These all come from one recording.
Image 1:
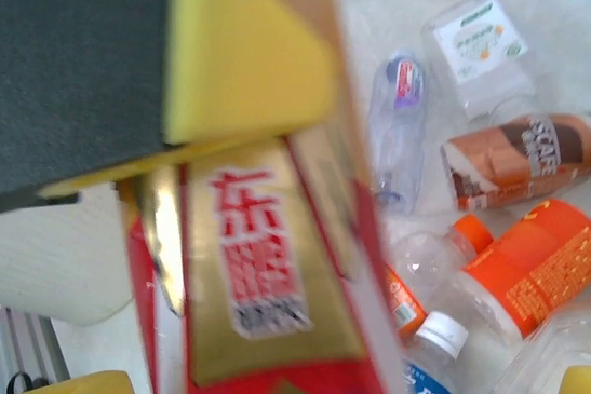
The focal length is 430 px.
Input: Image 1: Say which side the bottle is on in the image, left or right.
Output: Right
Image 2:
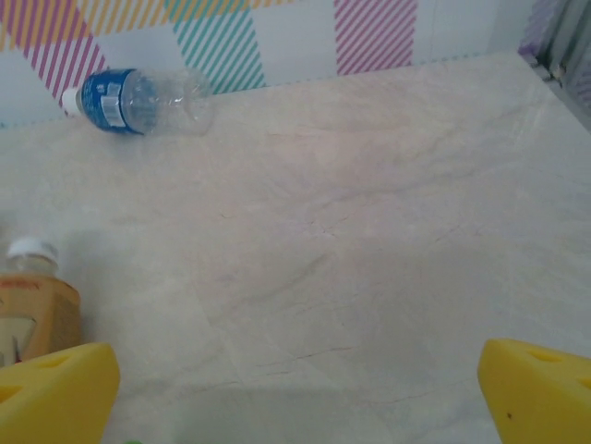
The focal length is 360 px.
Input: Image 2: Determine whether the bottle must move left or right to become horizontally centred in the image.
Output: Right
